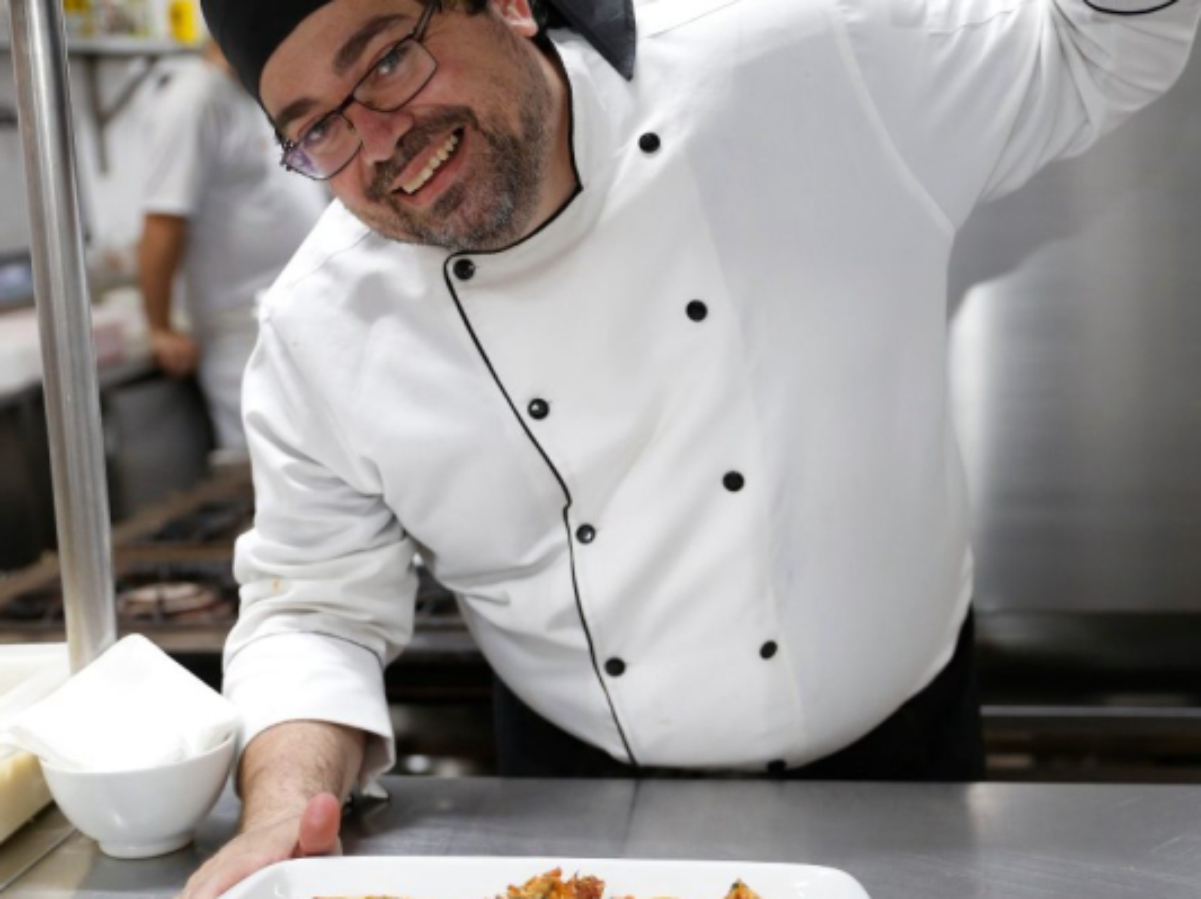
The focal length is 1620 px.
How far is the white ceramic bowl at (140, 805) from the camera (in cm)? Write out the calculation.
Opposite edges: (43, 777), (237, 751)
Real size ≈ 18.4 cm
Apparent size = √((237 − 43)² + (777 − 751)²) = 196 px
Depth = focal length × real size / apparent size = 1620 × 18.4 / 196 = 152.1 cm
